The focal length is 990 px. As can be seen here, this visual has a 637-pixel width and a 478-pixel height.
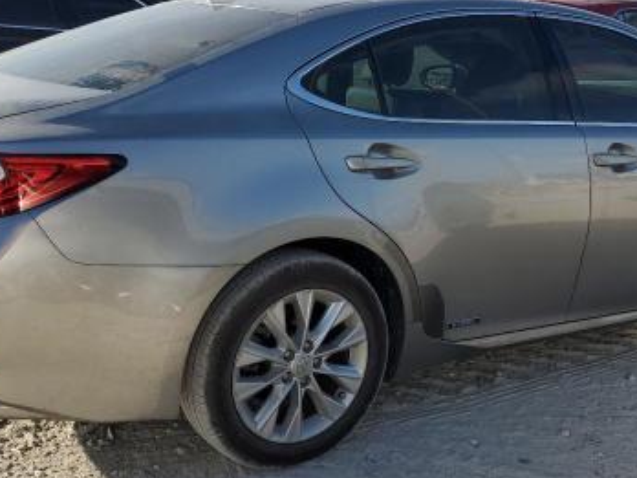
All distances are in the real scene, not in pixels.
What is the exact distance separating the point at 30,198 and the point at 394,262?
1.25 meters

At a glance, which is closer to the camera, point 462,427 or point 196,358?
point 196,358

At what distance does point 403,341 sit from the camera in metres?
3.60

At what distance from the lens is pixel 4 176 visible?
2.80m

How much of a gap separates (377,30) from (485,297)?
42.4 inches

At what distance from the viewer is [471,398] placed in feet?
13.1

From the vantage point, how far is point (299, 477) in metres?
3.34

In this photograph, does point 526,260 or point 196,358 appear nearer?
point 196,358

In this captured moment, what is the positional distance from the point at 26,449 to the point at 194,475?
0.62 metres

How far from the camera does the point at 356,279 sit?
10.9 ft

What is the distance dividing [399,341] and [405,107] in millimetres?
848

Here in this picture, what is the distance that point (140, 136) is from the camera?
295 cm

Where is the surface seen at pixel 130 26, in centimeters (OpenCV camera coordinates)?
(-74, -84, 392)

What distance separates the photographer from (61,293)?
2.84 meters

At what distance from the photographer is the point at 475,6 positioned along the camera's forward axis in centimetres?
390

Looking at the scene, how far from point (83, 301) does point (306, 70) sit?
1.10m

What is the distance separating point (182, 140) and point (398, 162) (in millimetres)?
797

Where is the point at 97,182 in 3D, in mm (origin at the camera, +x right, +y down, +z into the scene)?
(-632, -163, 2857)

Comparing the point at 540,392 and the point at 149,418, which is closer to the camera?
the point at 149,418

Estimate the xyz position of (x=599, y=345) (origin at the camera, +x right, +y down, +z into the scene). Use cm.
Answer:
(133, 50, 462)

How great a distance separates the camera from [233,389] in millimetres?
3166
